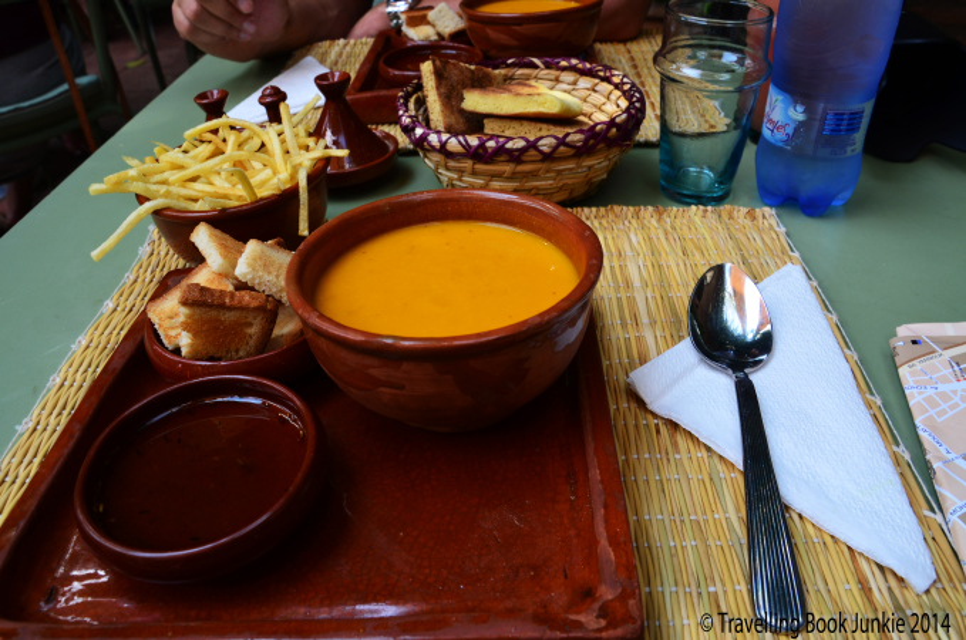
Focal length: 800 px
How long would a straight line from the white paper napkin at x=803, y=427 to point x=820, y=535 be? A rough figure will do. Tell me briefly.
roughly 0.05 m

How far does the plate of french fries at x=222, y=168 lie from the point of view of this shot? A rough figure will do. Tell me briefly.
It's roughly 0.43 m from the lens.

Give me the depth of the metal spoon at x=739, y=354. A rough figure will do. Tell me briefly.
Roughly 0.37 m.

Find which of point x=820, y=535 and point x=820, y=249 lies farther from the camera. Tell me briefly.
Point x=820, y=249, I'd say.

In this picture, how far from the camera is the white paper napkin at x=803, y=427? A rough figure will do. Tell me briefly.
Around 0.34 m.

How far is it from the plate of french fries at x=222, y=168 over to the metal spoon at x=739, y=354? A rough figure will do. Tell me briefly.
Estimated: 0.28 m.

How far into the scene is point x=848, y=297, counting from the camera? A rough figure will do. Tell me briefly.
Around 0.44 m.

